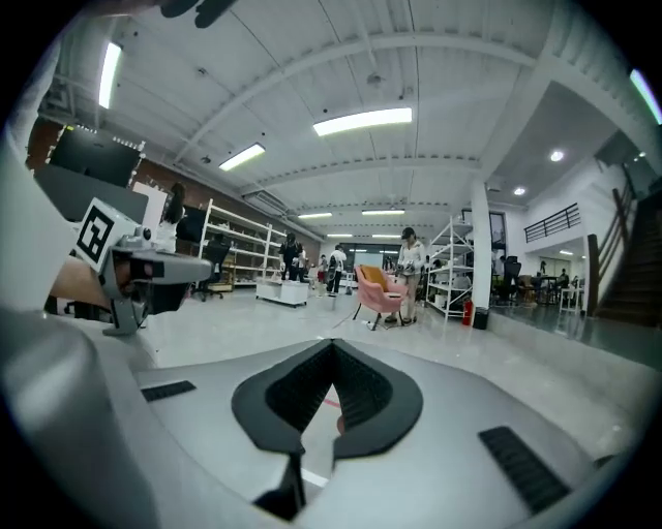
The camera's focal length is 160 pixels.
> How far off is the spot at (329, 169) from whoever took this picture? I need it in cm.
299.1 cm.
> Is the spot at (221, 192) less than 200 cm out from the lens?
No.
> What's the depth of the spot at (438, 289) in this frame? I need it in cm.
380.4 cm.
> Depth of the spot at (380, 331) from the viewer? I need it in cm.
190.2 cm.
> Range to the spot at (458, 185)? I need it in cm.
283.1 cm.
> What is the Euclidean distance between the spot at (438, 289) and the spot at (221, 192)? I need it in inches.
260.5 in.
